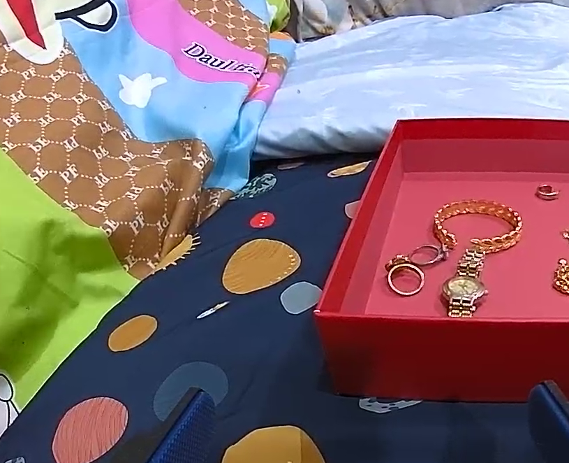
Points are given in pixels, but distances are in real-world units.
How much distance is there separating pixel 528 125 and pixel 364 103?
0.606 feet

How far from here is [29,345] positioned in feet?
0.813

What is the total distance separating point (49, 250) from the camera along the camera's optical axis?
10.52 inches

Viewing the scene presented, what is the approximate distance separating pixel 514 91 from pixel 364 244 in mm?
329

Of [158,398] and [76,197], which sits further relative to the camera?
[76,197]

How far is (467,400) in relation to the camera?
152 millimetres

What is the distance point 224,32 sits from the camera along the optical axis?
591 millimetres

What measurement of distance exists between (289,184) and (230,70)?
0.222m

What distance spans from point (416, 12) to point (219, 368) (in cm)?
110.5

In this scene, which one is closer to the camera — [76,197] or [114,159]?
[76,197]

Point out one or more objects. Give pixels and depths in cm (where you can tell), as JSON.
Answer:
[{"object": "light blue quilt", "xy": [507, 86], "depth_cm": 43.3}, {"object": "gold chain bracelet", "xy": [479, 226]}, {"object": "gold watch", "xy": [464, 290], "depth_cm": 20.6}, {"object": "small ring", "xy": [547, 192]}]

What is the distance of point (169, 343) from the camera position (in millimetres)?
239

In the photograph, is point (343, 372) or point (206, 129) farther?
point (206, 129)

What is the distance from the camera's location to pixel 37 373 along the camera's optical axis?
0.244 metres

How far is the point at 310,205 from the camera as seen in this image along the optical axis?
1.114 ft

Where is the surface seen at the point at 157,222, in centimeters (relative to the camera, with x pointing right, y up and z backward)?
(-10.7, 0.8, -35.1)

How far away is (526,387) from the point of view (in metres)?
0.138

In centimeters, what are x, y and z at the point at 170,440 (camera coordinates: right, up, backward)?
(-2.6, -4.4, -8.3)
